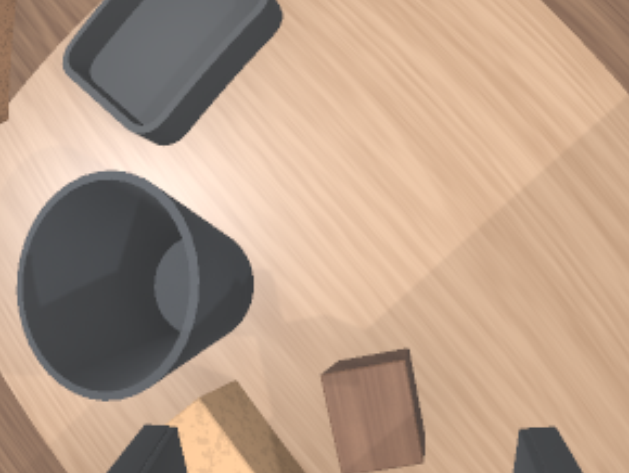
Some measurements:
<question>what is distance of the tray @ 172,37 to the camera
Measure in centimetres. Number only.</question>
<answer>25.7</answer>
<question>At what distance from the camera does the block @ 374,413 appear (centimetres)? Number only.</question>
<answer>18.1</answer>
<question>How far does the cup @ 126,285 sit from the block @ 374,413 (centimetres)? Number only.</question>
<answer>12.0</answer>
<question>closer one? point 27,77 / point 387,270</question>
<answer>point 387,270</answer>
